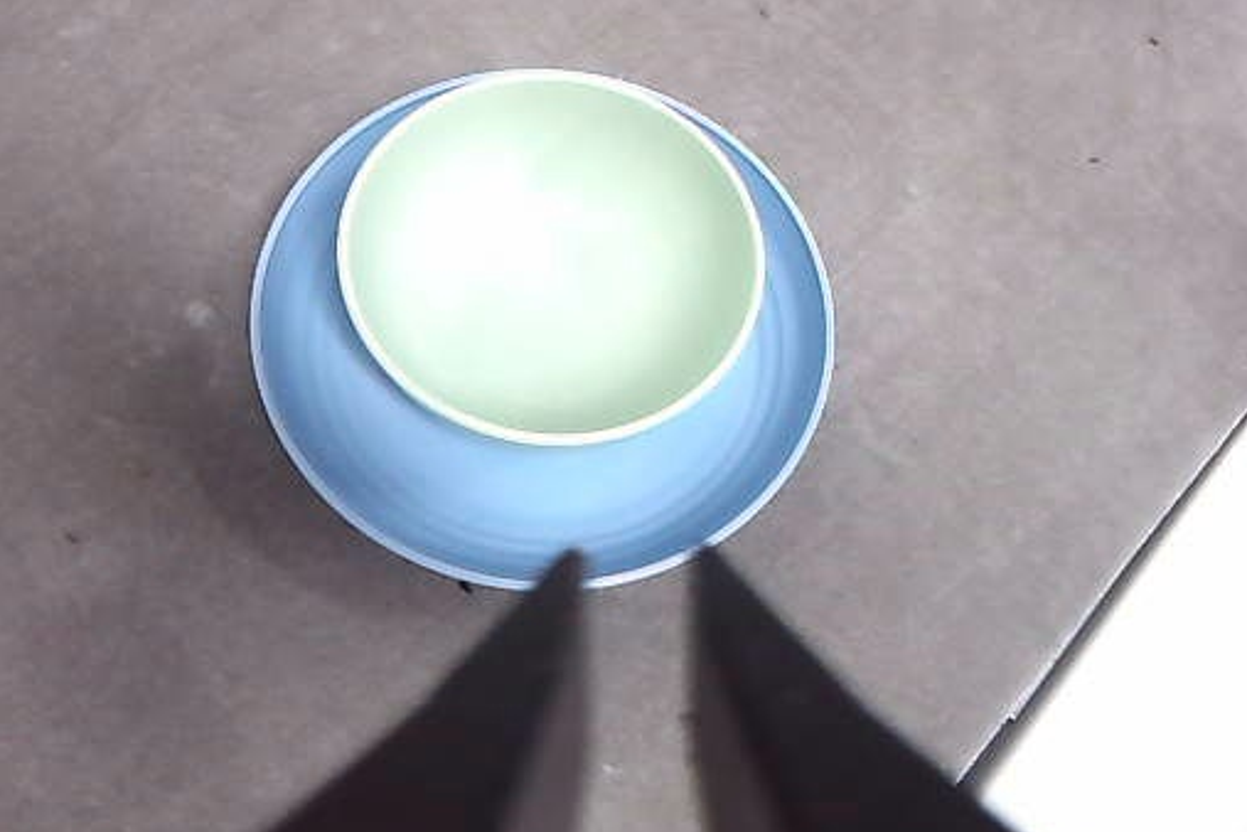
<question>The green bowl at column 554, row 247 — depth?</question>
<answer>approx. 0.415 meters</answer>
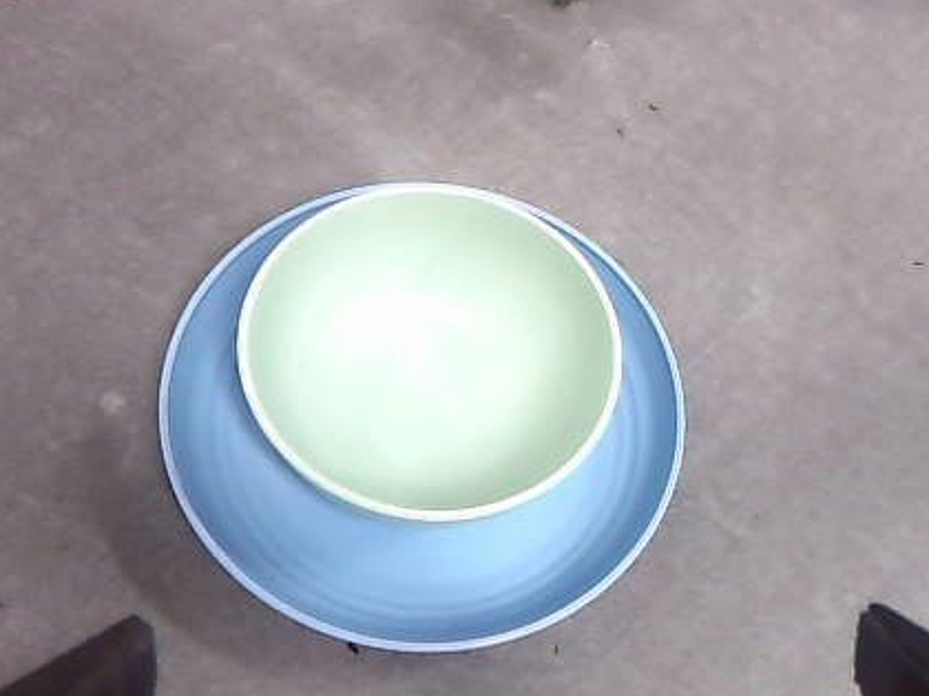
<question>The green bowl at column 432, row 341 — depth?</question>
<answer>approx. 0.417 meters</answer>
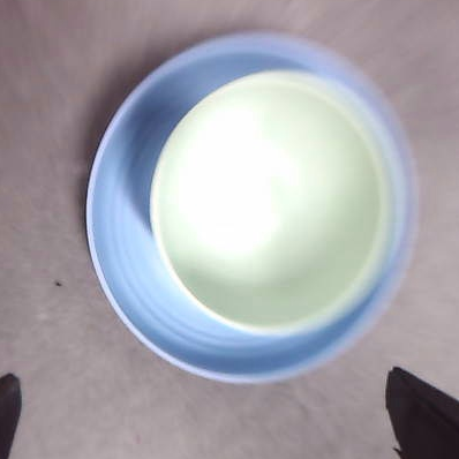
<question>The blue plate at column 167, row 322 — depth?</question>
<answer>approx. 0.321 meters</answer>
